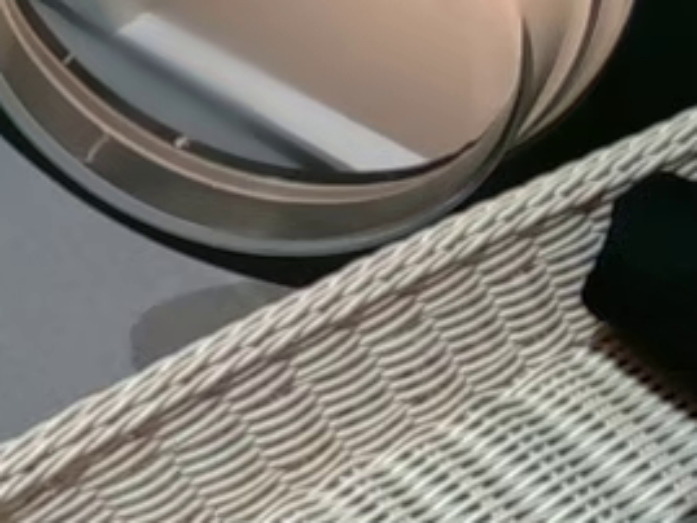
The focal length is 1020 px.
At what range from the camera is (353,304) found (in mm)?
317

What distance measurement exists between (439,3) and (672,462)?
0.18 metres

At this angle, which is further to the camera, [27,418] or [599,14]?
[27,418]

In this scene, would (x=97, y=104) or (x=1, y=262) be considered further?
(x=1, y=262)

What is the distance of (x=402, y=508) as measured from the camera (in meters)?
0.33

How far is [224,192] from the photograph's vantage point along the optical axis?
18.18 inches

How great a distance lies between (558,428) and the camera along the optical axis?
34.8cm

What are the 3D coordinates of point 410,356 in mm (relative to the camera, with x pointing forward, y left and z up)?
(332, -19, -29)

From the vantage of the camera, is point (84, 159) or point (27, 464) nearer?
point (27, 464)

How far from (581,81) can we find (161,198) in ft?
0.61

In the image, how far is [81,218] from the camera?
3.325 ft

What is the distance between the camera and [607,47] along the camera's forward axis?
1.296 feet

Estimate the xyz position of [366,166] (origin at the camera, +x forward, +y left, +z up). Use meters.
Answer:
(0.439, -0.007, 0.041)

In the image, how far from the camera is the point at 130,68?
436mm

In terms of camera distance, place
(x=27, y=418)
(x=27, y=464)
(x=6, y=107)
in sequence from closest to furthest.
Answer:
(x=27, y=464) < (x=6, y=107) < (x=27, y=418)

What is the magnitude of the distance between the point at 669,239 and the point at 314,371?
12.1 cm

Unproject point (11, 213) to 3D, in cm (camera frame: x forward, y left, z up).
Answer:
(104.6, 35.6, 4.9)

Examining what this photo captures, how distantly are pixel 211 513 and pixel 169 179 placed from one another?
7.29 inches

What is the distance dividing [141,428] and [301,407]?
5.2cm

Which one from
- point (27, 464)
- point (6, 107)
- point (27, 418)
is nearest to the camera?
point (27, 464)

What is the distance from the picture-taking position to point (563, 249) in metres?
0.34

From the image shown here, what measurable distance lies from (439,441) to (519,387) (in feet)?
0.11

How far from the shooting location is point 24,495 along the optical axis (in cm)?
28.1
